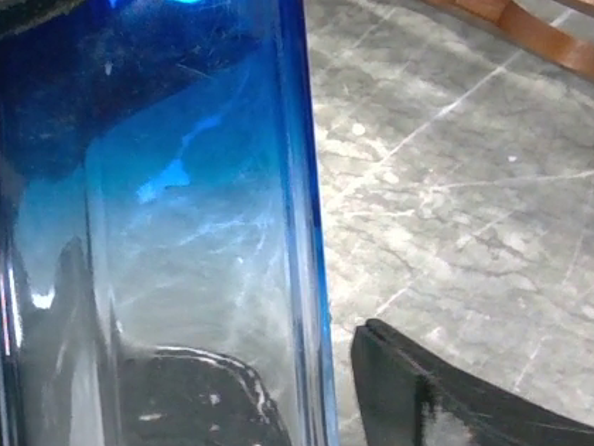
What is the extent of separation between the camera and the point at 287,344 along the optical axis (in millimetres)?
107

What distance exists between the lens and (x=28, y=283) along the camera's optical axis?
10.8cm

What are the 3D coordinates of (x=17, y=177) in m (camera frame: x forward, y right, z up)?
(0.109, -0.052, 0.008)

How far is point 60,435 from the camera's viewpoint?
107 mm

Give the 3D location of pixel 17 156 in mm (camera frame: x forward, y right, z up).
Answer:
(109, -52, 12)

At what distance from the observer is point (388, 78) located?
41.8 centimetres

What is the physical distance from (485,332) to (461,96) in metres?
0.148

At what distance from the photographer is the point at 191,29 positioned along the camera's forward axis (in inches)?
4.26

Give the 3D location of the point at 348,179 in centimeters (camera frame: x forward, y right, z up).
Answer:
(42.7, 3.4, 2.9)

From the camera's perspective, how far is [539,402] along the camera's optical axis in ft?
1.267

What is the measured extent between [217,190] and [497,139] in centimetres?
32.1

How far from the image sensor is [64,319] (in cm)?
10.8

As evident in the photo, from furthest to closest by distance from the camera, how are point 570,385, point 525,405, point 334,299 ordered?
point 334,299, point 570,385, point 525,405

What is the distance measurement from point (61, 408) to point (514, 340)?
13.25 inches

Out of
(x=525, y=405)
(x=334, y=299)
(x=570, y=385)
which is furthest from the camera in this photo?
(x=334, y=299)

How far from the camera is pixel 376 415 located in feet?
0.404

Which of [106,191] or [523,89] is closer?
[106,191]

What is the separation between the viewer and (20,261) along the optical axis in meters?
0.109

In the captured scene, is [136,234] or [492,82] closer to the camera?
[136,234]

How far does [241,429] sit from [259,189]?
0.042 m

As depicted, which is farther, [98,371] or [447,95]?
[447,95]

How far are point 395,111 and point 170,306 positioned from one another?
0.333m

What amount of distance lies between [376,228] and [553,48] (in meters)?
0.146
